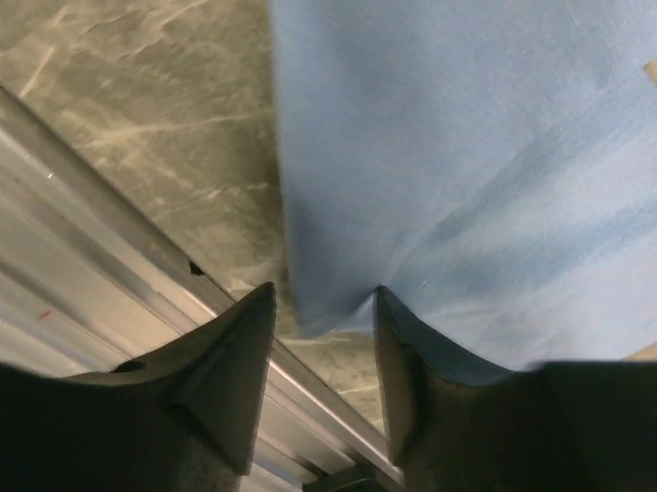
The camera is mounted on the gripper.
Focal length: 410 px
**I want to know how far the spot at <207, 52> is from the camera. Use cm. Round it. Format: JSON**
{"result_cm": 11}

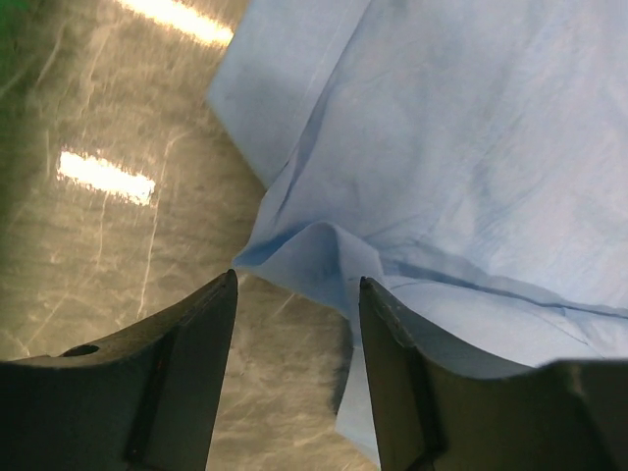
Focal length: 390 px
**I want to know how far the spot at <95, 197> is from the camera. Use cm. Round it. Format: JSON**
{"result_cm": 18}

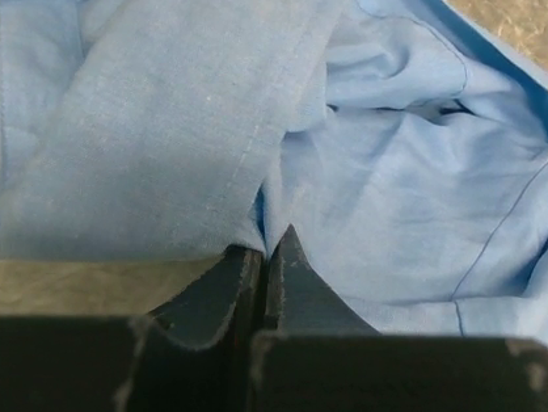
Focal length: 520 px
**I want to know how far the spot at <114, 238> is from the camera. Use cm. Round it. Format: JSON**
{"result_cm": 14}

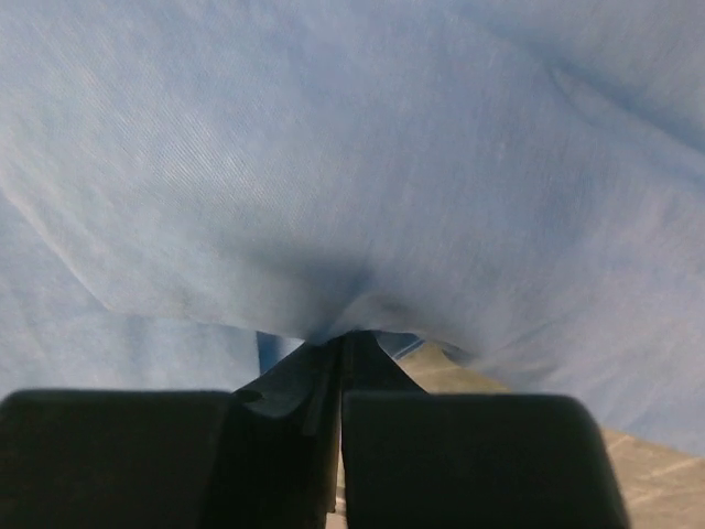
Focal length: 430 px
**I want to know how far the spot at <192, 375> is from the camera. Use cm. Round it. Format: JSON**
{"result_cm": 14}

